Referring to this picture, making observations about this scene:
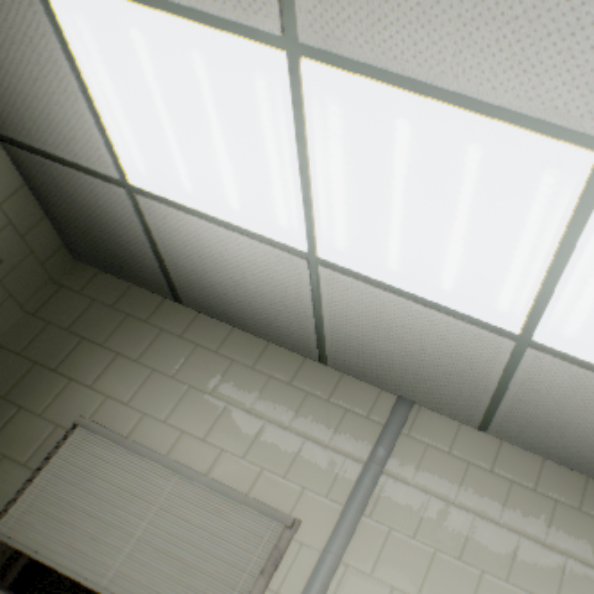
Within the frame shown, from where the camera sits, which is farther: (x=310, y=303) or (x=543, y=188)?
(x=310, y=303)

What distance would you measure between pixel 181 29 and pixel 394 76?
0.76m

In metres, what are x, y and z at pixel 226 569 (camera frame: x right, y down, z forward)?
(-0.32, 1.30, 2.77)

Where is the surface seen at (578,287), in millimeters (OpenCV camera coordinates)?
(1002, -35, 1893)

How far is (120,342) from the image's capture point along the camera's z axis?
12.0 ft

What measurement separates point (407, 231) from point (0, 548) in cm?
253

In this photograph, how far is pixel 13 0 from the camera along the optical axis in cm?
238

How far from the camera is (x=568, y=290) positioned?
1.93 metres

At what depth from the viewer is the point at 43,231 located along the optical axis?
148 inches

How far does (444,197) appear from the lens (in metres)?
1.93

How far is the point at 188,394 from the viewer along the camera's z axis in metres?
3.41

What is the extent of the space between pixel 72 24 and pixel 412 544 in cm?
265

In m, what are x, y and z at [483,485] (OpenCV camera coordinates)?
(1.01, 1.02, 2.90)

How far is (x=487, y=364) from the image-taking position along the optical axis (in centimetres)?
253

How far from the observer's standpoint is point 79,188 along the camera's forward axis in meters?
3.25

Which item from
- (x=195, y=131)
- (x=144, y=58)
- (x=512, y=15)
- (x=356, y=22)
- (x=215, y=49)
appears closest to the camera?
(x=512, y=15)

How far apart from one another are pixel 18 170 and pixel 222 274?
1242 millimetres

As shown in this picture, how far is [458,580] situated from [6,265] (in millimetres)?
3011

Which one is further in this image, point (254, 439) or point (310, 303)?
point (254, 439)

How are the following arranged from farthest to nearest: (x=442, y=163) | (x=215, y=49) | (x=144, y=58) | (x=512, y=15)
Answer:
(x=144, y=58), (x=215, y=49), (x=442, y=163), (x=512, y=15)

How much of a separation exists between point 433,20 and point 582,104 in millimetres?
450

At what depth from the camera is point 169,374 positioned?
3.50 meters

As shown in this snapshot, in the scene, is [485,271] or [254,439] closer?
[485,271]
